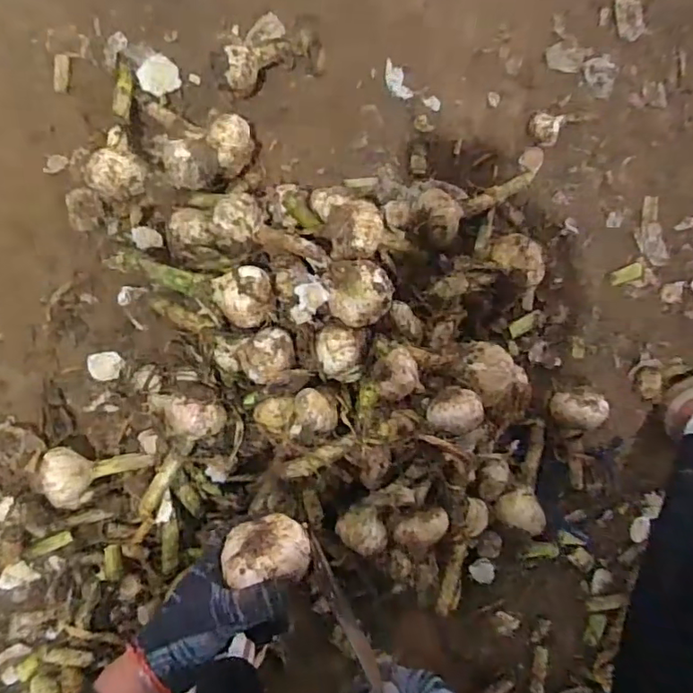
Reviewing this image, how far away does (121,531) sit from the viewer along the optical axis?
575 mm

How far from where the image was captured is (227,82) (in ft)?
1.870

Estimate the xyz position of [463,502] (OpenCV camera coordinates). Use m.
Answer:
(0.122, 0.163, 0.582)

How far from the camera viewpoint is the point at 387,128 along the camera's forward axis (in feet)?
2.089

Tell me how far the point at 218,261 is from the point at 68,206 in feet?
0.563

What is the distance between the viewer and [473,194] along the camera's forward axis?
644 mm

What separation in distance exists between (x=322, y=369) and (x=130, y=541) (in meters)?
0.263

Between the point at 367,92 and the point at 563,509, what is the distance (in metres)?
0.525

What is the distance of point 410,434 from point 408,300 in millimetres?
160

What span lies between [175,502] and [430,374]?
29.0cm

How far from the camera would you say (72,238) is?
583 millimetres

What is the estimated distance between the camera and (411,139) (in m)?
0.640

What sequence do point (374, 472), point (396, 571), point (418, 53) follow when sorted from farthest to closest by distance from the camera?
point (418, 53), point (396, 571), point (374, 472)

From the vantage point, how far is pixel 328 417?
529 mm

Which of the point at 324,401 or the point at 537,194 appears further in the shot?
the point at 537,194

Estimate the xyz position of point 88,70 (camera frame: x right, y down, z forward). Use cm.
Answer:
(-26.7, -28.5, 58.8)

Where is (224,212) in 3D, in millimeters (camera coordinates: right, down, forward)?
(-116, -128, 538)

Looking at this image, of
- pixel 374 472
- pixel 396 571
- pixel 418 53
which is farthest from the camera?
pixel 418 53

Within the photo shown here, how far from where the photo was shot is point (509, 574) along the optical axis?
641 mm

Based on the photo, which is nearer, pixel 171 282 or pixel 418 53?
pixel 171 282

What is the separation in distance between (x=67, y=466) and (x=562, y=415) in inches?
20.26

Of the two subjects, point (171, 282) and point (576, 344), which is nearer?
point (171, 282)

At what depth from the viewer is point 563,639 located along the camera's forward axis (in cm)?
63.8
